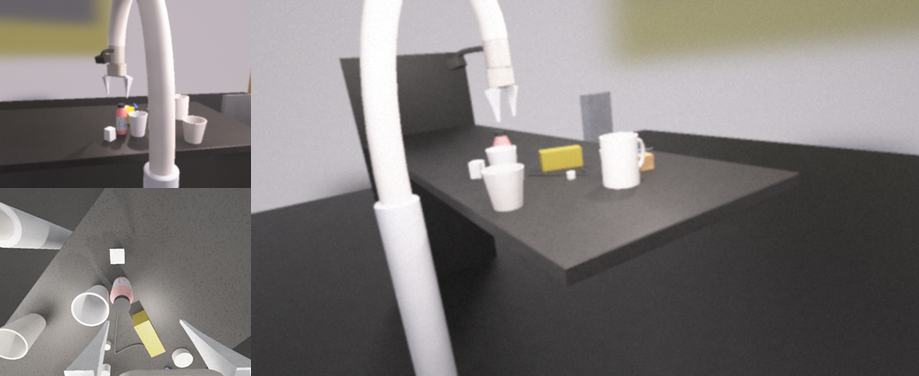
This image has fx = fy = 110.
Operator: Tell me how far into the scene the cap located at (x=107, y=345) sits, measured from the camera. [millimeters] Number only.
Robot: 331
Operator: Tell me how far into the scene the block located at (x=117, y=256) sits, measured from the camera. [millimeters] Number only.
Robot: 234
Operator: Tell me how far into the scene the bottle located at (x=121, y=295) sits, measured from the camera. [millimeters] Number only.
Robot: 186
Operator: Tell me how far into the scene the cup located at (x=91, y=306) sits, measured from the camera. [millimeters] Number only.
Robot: 281
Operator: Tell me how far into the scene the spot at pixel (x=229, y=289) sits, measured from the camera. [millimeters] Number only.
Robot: 309
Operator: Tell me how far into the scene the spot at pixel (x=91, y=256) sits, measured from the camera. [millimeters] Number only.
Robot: 275
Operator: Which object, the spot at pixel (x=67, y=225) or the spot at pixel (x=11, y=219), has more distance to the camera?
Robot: spot at pixel (x=67, y=225)
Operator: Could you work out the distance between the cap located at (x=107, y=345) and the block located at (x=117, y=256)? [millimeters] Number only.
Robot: 268
